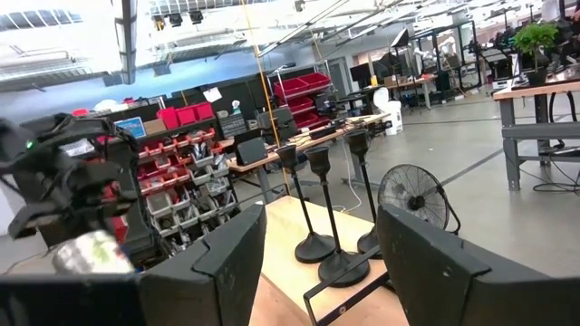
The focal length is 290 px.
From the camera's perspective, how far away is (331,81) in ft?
16.125

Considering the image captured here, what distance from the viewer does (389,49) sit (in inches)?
203.83

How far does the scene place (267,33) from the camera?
4.862m

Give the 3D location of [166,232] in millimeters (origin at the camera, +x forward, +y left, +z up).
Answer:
(2210, 946, -502)

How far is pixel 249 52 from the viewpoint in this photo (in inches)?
200.99

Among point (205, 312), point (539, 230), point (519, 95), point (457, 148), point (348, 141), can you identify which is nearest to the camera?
point (205, 312)

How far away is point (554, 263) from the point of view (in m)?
1.591

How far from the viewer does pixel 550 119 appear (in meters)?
2.512

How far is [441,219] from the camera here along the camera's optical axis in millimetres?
1966

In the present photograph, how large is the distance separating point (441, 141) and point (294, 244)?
4.318 metres

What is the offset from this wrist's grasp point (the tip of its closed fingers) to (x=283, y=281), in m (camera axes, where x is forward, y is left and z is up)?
(0.298, 0.022, -0.142)

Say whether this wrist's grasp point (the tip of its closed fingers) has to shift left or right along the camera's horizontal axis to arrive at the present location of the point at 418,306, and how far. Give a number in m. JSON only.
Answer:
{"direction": "right", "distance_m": 0.023}

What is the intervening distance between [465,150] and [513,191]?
129.0 centimetres

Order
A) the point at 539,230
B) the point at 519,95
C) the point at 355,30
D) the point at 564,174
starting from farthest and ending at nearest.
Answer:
the point at 355,30
the point at 564,174
the point at 519,95
the point at 539,230

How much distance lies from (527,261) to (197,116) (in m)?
2.410

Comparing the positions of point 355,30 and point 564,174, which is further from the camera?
point 355,30

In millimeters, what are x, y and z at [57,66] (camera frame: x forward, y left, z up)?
(4005, 3225, 1372)

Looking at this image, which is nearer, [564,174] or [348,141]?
[348,141]

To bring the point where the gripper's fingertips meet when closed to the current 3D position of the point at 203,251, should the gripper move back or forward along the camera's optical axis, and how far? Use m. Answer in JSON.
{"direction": "back", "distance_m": 0.041}

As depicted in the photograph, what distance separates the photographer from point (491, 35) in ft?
15.914

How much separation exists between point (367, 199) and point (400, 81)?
10.219 ft

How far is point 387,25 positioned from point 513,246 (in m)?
4.599

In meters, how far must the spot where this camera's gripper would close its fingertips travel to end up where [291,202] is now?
0.588

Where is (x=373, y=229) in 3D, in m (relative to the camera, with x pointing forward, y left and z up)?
(0.432, -0.121, -0.094)

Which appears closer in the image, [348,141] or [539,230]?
[348,141]

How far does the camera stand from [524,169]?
2705mm

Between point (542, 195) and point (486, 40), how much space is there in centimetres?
379.3
